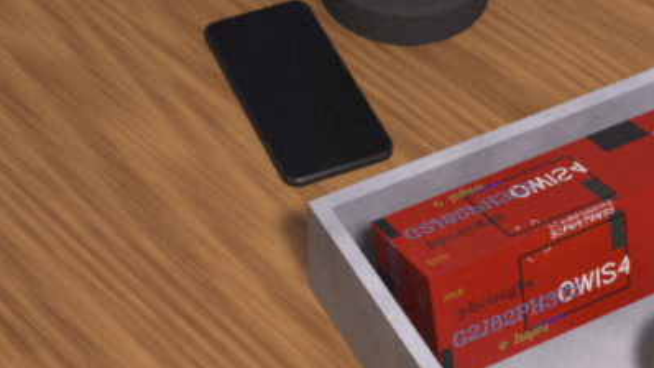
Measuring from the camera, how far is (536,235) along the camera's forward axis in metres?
1.019

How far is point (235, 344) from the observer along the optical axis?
1.086 meters

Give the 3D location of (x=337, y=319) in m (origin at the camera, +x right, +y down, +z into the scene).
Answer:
(0.006, 0.079, 1.085)

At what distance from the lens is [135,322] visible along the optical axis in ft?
3.596

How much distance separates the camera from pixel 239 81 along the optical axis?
1.218 meters

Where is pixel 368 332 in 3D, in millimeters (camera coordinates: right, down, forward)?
(23, 83, 1041)

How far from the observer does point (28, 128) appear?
1.200 metres

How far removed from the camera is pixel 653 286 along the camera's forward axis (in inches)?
42.47

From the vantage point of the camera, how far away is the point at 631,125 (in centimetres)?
110.1

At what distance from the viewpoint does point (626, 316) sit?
43.18 inches
